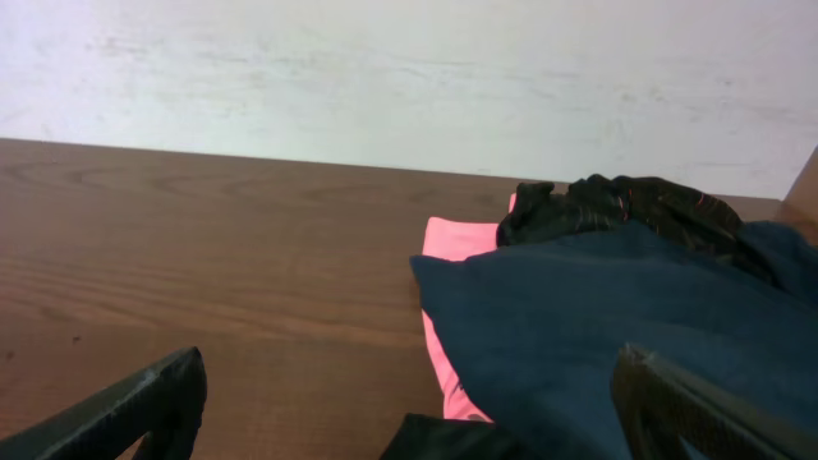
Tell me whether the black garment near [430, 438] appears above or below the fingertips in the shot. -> Below.
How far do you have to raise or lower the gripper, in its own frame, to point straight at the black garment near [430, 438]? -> 14.8 centimetres down.
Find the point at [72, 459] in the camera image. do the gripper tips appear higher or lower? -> Higher.
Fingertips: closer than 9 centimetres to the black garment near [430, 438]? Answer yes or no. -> No.
